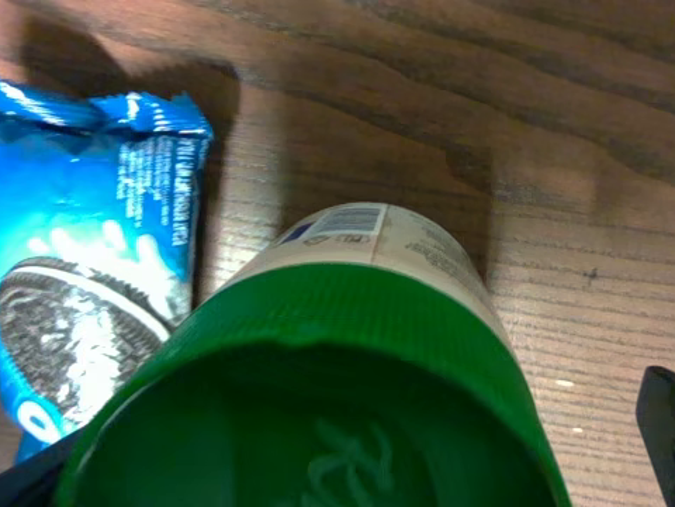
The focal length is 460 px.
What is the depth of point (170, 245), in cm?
11.1
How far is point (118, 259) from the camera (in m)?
0.107
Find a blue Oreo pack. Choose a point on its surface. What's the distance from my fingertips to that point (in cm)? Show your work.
Where the fingertips would meet: at (395, 419), depth ≈ 9.5 cm
Blue Oreo pack: at (78, 169), depth ≈ 10.4 cm
Forward = object depth - fingertip depth = 10.4 - 9.5 = 0.9 cm
Right of the fingertips ≈ -7.3 cm
Down from the fingertips ≈ -5.4 cm
Straight-line distance = √(forward² + right² + down²) = √(0.9² + (-7.3)² + (-5.4)²) = 9.1 cm
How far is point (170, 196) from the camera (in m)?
0.109
